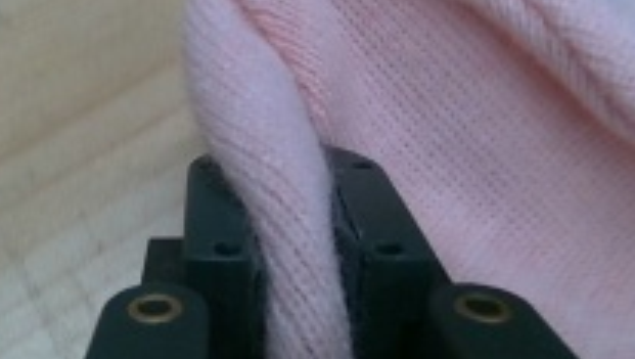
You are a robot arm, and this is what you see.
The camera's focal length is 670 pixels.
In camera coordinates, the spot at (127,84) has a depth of 151 mm.
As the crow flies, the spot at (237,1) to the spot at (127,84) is 49 mm.
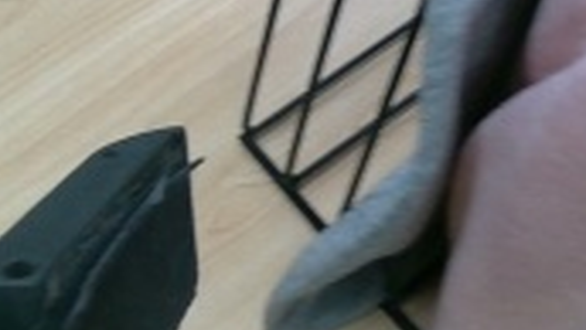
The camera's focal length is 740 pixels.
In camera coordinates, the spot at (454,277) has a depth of 204 mm.
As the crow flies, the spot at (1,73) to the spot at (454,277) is 241 mm.
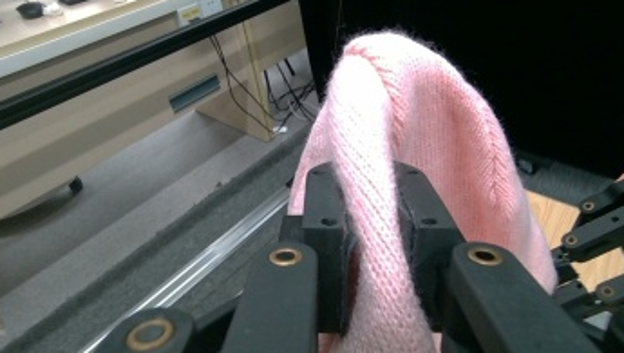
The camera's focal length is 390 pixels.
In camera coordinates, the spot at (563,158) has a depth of 1313 mm.
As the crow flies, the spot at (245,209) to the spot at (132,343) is 1443 mm.
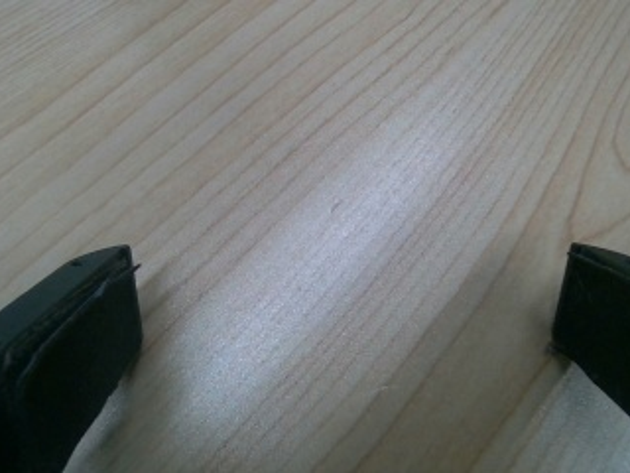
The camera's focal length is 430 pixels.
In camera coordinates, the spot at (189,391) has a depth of 92 mm.
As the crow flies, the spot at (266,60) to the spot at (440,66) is 51 mm.
